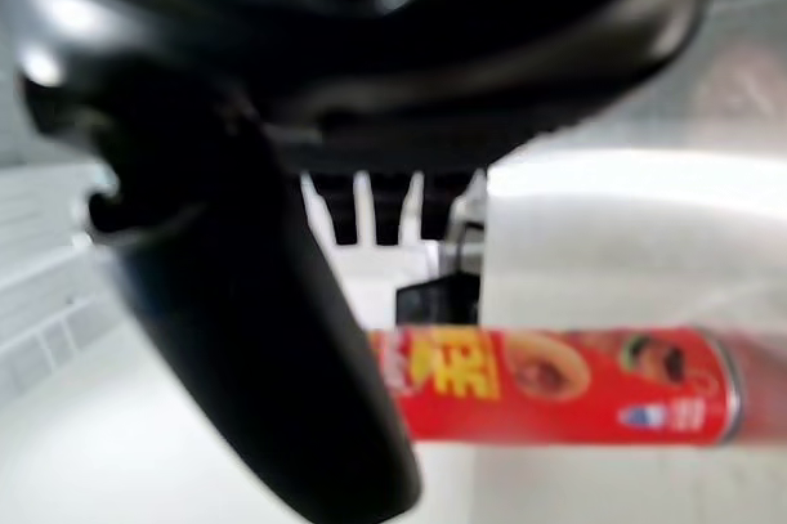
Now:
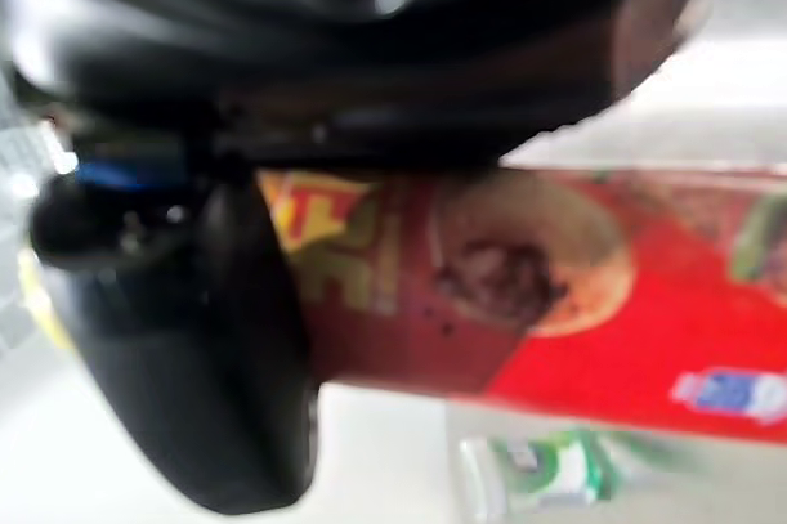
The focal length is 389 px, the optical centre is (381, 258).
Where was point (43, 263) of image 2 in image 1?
moved
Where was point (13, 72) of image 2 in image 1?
on the gripper
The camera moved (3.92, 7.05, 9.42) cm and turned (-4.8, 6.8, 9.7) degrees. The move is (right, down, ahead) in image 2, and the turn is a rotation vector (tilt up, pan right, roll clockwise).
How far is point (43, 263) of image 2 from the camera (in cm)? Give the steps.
In image 1: it moved, so can't triangulate
Depth ~ 4.8 cm
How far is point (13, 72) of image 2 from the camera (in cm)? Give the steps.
In image 1: it moves with the camera, so can't triangulate
Depth ~ 5.1 cm
